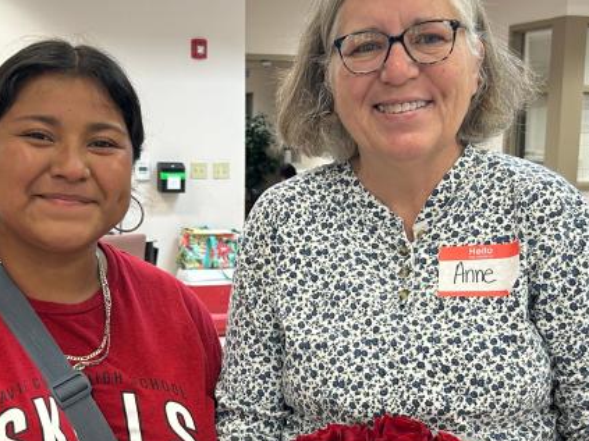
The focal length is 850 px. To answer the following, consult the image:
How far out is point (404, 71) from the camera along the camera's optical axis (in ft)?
3.72

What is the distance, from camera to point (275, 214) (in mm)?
1201

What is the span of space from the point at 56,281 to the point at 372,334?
1.43 feet

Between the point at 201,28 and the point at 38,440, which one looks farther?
the point at 201,28

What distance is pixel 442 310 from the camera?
3.61ft

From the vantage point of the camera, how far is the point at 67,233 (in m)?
1.10

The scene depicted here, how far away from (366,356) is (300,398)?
11 cm

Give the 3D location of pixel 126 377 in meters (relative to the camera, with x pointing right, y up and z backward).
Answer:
(-0.23, -0.21, -1.12)

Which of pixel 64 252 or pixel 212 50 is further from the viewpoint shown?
pixel 212 50

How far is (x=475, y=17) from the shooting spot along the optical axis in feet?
4.04

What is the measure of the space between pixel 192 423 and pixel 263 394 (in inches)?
4.3

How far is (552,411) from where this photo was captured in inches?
45.3

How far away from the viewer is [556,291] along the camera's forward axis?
3.62 feet

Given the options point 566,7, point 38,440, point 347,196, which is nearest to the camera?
point 38,440

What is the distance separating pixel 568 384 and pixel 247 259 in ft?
1.50

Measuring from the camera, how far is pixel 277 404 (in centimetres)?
114

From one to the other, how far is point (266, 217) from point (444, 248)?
0.82 ft

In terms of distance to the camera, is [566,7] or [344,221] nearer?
[344,221]

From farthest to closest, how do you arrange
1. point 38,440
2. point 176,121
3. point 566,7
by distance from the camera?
point 566,7 > point 176,121 > point 38,440

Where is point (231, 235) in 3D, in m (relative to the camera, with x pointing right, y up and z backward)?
(-0.50, -0.13, -6.74)

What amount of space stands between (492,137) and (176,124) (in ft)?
18.3

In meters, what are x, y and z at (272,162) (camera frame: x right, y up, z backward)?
(-0.25, 0.60, -9.20)

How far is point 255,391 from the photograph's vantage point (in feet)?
3.70
